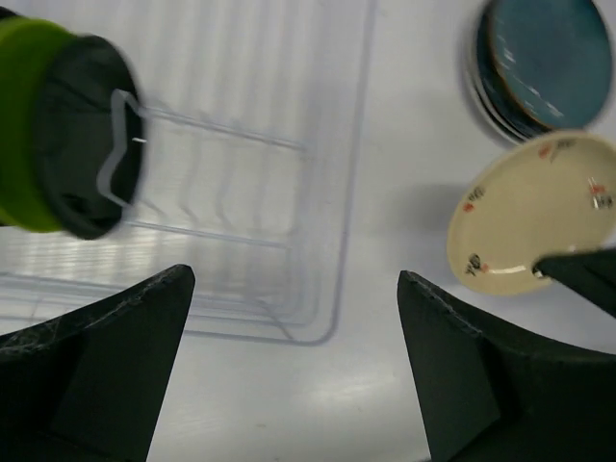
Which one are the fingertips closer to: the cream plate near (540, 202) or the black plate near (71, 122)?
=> black plate
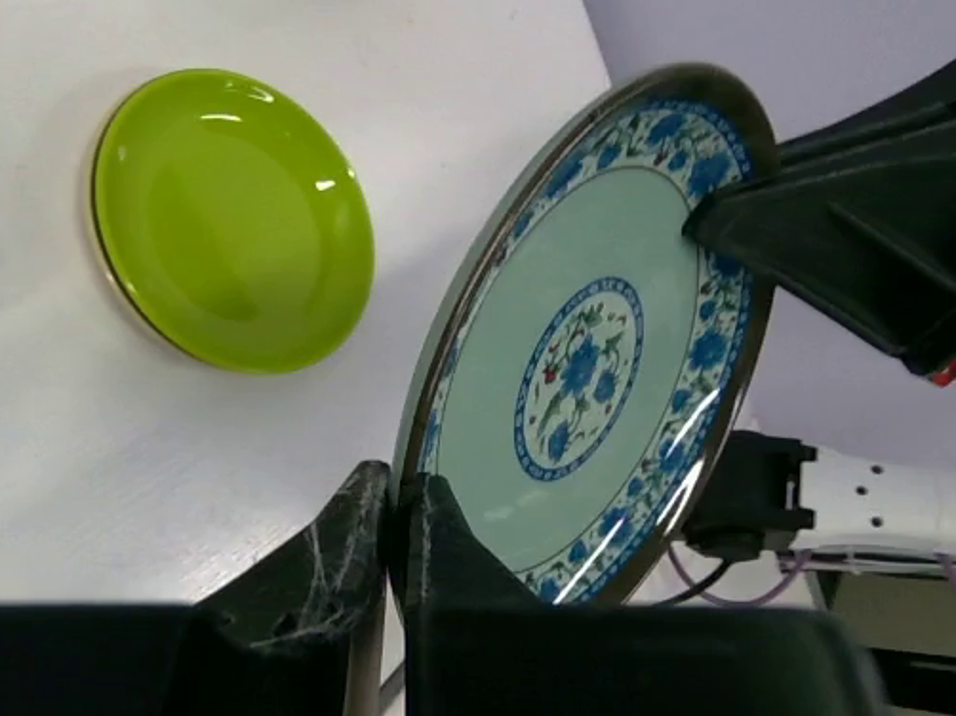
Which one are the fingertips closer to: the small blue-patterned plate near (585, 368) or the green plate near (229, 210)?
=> small blue-patterned plate
